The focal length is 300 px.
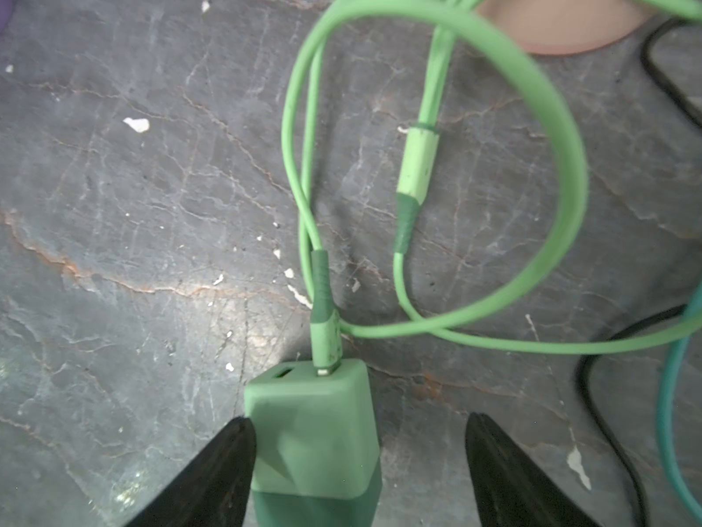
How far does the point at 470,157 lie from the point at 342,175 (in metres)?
0.051

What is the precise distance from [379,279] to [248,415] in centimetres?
6.4

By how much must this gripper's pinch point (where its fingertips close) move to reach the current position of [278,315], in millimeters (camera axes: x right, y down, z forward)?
(-32, -30, 28)

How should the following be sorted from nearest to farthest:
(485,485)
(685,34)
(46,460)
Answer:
(485,485), (685,34), (46,460)

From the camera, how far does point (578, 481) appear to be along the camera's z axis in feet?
0.366

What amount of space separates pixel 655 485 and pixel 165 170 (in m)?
0.227

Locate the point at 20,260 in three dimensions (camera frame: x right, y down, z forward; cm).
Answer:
(-14.7, -0.2, 13.5)

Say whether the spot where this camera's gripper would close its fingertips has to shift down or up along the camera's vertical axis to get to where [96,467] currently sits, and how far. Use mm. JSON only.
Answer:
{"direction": "down", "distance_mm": 35}

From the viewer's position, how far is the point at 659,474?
0.109 meters

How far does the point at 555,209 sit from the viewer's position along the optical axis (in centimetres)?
11.0

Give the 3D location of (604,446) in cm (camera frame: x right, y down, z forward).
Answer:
(9.8, 6.6, 11.0)

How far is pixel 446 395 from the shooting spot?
116mm

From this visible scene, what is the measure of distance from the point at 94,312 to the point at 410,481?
15.1 centimetres

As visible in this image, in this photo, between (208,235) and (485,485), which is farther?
(208,235)

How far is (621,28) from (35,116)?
0.242 meters

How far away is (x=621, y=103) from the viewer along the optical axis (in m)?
0.107

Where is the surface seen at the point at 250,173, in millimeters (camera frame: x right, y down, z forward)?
(-41, -35, 123)

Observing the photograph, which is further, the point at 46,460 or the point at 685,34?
the point at 46,460

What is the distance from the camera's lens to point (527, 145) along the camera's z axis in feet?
0.363

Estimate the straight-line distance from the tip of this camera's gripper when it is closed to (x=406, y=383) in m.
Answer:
0.031

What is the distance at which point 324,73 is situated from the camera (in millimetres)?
118

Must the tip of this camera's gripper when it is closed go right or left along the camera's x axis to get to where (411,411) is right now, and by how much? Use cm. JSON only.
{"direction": "right", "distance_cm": 2.3}

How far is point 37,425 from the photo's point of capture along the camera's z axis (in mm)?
137

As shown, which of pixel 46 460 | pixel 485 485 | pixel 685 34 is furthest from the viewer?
pixel 46 460

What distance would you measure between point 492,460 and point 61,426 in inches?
6.98

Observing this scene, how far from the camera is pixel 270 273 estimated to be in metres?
0.123
